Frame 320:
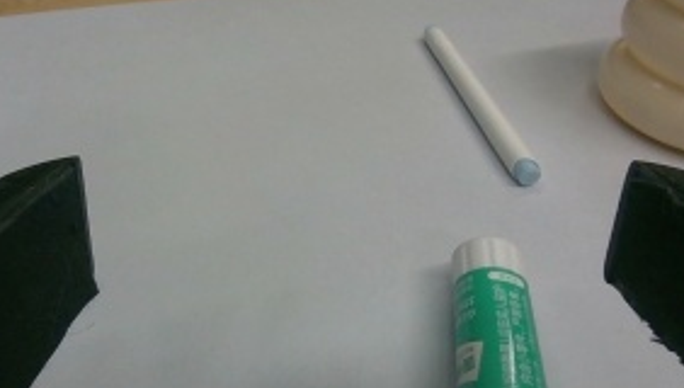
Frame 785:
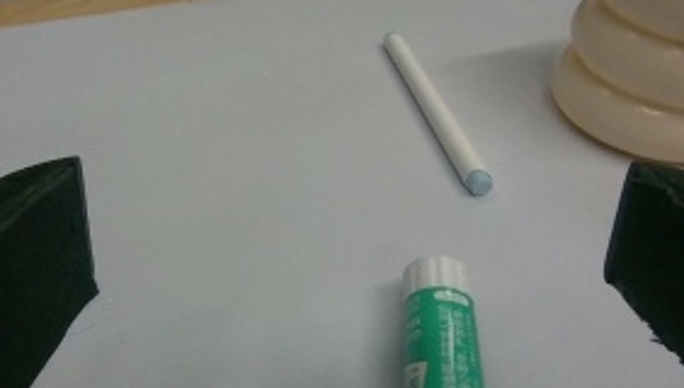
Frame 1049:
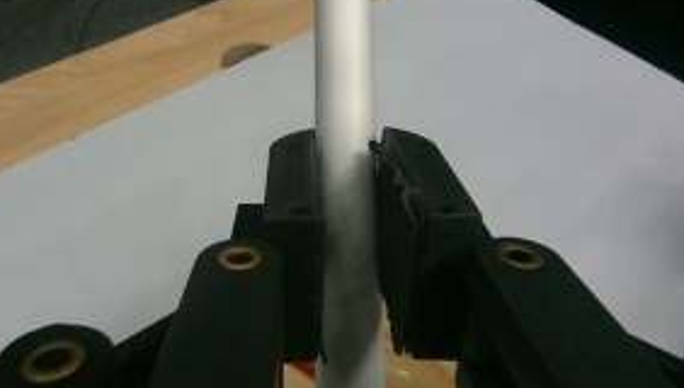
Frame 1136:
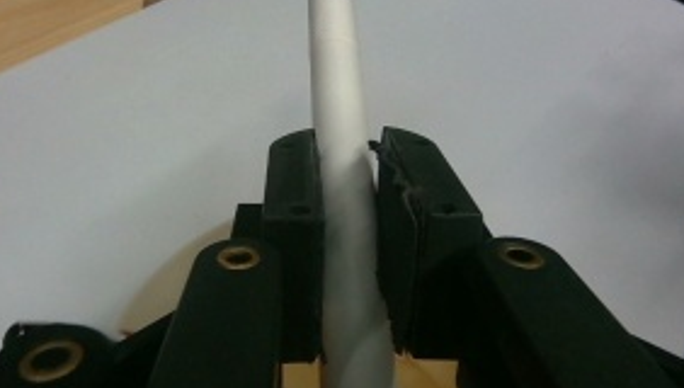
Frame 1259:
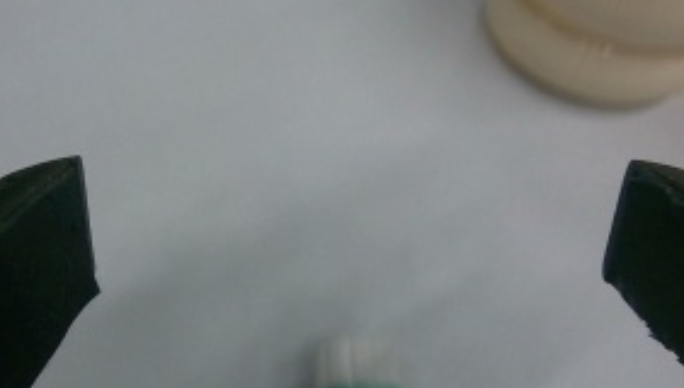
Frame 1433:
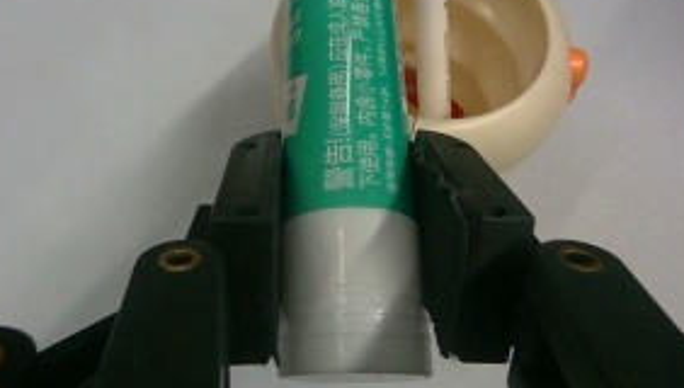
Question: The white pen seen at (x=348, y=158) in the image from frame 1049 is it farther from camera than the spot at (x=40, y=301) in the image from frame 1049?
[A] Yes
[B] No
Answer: B

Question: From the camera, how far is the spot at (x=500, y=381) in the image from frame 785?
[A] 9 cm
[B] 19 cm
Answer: B

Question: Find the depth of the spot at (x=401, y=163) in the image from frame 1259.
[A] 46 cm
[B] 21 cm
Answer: B

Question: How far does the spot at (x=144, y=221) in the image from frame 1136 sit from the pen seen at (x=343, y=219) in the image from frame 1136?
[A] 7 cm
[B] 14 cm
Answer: B

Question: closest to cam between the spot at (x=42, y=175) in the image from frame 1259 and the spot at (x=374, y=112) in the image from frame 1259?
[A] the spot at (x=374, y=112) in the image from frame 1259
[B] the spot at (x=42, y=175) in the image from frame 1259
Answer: B

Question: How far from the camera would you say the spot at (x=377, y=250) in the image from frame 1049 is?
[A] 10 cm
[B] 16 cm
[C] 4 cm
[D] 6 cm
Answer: A

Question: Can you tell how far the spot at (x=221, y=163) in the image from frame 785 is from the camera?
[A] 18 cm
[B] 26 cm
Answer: B

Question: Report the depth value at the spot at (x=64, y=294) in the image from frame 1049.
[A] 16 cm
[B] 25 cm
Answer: B

